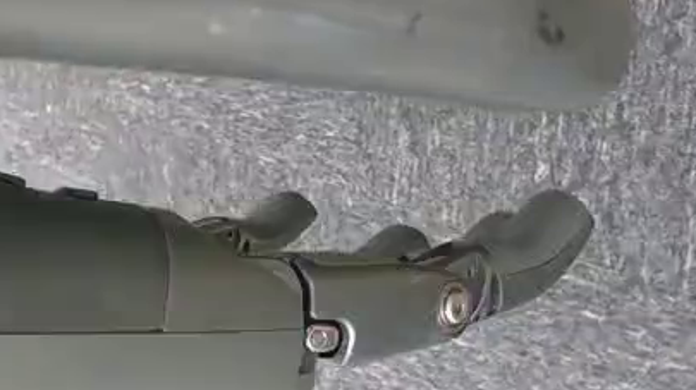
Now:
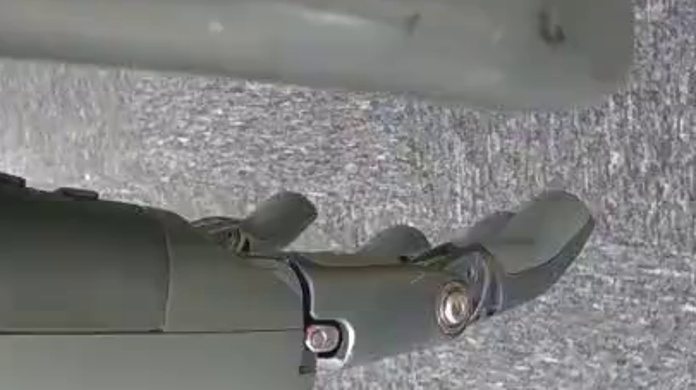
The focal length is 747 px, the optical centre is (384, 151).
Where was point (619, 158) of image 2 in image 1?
[545, 170]
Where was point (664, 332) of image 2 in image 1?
[563, 332]
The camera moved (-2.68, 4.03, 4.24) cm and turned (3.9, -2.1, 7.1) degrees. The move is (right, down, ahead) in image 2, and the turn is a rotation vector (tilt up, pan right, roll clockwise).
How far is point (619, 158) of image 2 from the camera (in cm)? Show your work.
Match in image 1: (545, 170)
Lens distortion: small
With the camera's turn undone = (545, 170) rotated by (-3.9, 2.1, -7.1) degrees = (579, 199)
Shift in y = 199 − 158 = 41 px
Pixels from centre = 199 − 151 = 48 px
Depth = (focal length × move down − pixels from centre × move ahead) ÷ shift = (747 × 4.03 − 48 × 4.24) ÷ 41 = (3010.41 − 203.52) ÷ 41 = 2806.89 ÷ 41 = 68.5 cm
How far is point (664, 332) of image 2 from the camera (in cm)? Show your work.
Match in image 1: (563, 332)
Lens distortion: small
With the camera's turn undone = (563, 332) rotated by (-3.9, 2.1, -7.1) degrees = (621, 363)
Shift in x = 621 − 664 = -43 px
Pixels from centre = 621 − 384 = 237 px
Depth = (focal length × move right − pixels from centre × move ahead) ÷ shift = (747 × (-2.68) − 237 × 4.24) ÷ (-43) = (-2001.96 − 1004.88) ÷ (-43) = -3006.84 ÷ (-43) = 69.9 cm
